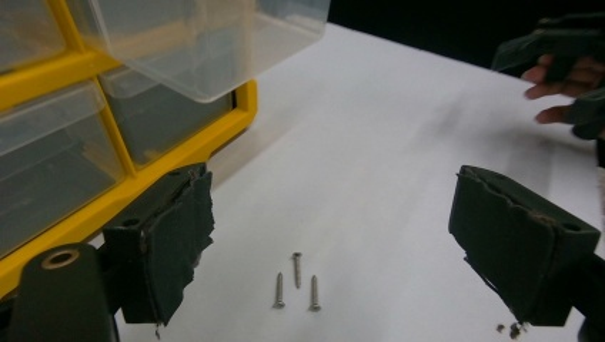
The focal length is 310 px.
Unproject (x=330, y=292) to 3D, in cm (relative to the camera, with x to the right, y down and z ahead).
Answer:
(1.8, 8.1, 20.6)

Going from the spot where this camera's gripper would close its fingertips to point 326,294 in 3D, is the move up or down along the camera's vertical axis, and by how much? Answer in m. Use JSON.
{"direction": "down", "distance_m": 0.074}

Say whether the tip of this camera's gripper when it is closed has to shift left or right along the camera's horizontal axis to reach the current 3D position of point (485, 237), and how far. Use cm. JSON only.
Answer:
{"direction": "right", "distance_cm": 4.0}

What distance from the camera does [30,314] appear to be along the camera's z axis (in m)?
0.05

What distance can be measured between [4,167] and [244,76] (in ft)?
0.43

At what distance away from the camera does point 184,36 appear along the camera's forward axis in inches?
4.91

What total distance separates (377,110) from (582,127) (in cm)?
20.6

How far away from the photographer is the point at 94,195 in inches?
8.38

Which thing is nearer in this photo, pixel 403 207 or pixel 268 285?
pixel 268 285

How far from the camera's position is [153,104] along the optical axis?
220 mm

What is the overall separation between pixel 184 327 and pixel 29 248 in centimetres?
10.5

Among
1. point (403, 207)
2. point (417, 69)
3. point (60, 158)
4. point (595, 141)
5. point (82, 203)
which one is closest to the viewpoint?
point (60, 158)

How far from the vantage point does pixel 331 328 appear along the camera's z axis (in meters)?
0.19

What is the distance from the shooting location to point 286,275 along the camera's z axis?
0.697 ft

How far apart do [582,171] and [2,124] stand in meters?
0.46

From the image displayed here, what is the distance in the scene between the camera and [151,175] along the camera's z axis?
0.773 ft

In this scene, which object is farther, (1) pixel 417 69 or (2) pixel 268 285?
(1) pixel 417 69

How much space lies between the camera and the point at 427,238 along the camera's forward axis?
0.24m

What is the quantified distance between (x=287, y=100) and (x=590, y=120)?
275mm

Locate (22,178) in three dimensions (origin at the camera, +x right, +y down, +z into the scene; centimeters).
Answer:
(-15.4, 0.4, 16.8)

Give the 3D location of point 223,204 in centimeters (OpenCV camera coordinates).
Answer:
(-6.4, 2.7, 25.2)

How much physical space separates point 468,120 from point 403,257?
22.5 cm

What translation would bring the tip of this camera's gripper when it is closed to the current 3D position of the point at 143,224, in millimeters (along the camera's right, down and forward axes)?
(-43, 4, -49)

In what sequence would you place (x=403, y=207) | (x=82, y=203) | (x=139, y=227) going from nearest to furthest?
1. (x=139, y=227)
2. (x=82, y=203)
3. (x=403, y=207)

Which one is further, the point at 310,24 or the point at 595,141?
the point at 595,141

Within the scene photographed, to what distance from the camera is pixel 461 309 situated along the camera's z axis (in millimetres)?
205

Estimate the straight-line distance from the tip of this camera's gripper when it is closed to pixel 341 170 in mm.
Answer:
180
